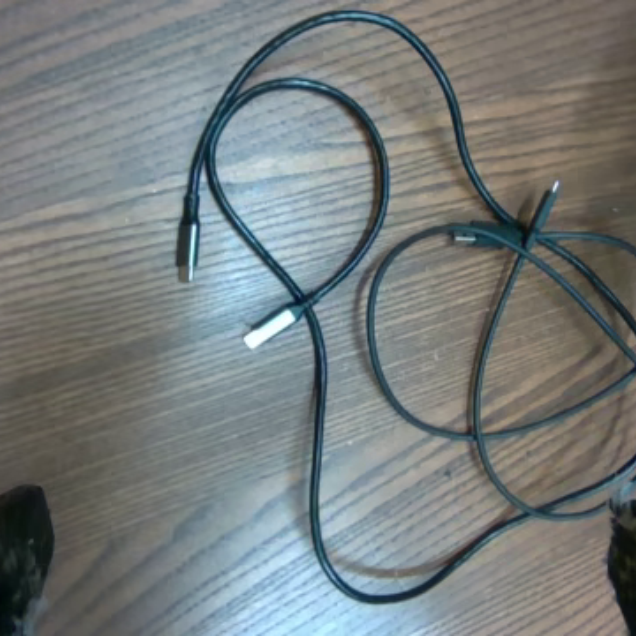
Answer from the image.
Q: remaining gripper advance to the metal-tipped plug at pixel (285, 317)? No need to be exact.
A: 197 mm
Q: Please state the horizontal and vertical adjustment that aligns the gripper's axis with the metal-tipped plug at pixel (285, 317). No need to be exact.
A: 28 mm to the left and 58 mm down
